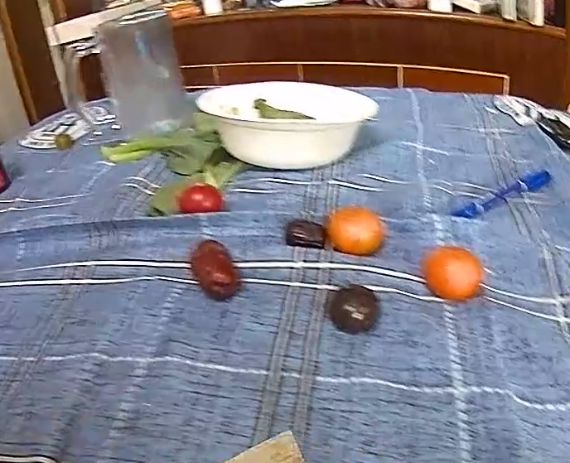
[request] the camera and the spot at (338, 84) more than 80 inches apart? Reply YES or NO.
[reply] NO
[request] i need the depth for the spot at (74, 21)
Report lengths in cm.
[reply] approx. 115.8 centimeters
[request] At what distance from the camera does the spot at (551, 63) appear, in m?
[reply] approx. 0.827 meters
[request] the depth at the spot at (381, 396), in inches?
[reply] approx. 8.6 inches
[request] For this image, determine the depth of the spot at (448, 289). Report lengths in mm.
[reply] approx. 267 millimeters
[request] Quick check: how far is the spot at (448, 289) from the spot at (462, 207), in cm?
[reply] approx. 11.5 centimeters
